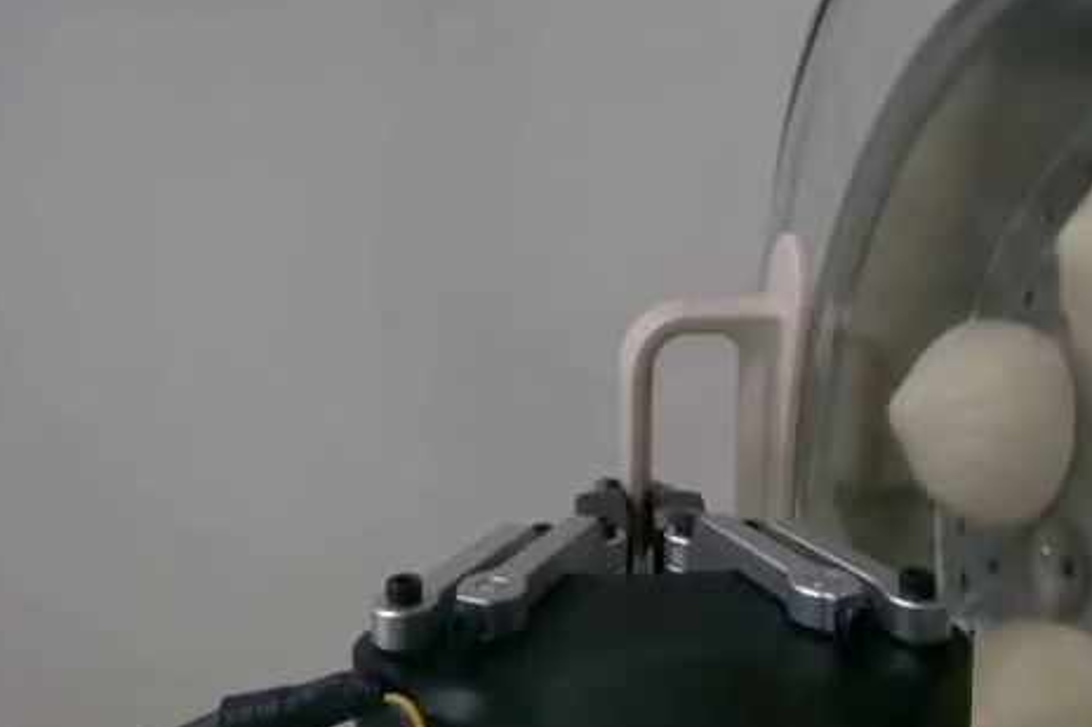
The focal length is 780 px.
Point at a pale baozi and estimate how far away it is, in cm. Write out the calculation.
Location: (982, 401)
Edge pixels: (982, 321), (982, 523)
Size in the image = 523 - 321 = 202 px
Actual size ≈ 7.5 cm
Depth = focal length × actual size / size in the image = 780 × 7.5 / 202 = 29.0 cm
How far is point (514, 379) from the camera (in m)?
0.56
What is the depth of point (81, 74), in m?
0.53
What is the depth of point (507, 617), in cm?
15.2
